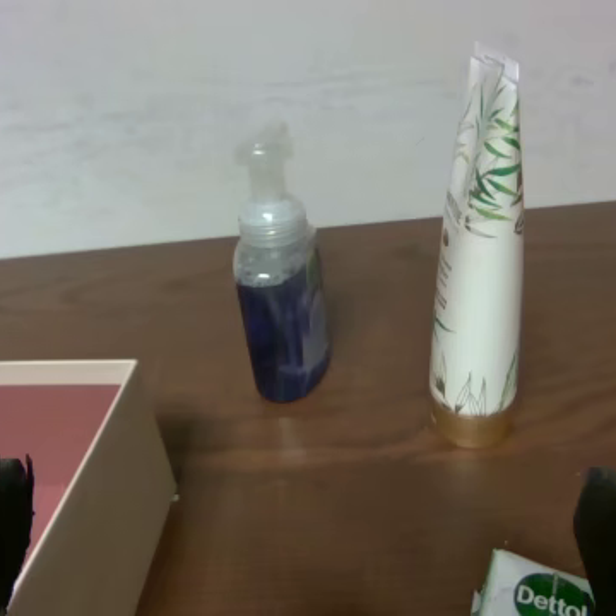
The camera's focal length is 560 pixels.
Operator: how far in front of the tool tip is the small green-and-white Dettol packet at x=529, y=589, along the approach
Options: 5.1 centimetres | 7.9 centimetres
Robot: 7.9 centimetres
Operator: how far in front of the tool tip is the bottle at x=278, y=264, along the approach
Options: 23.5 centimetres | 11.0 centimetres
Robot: 23.5 centimetres
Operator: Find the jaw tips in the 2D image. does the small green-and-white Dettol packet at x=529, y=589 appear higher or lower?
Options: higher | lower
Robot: lower
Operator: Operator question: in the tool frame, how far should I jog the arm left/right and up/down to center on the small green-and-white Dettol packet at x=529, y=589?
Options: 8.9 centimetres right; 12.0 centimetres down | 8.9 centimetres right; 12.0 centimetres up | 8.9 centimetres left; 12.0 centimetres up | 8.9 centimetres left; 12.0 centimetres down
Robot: 8.9 centimetres right; 12.0 centimetres down
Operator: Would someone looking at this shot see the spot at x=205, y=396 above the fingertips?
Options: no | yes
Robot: yes
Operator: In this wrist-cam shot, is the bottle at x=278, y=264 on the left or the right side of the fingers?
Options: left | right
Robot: left
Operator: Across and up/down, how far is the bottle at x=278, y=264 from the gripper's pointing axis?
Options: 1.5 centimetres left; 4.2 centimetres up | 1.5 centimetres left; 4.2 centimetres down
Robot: 1.5 centimetres left; 4.2 centimetres down
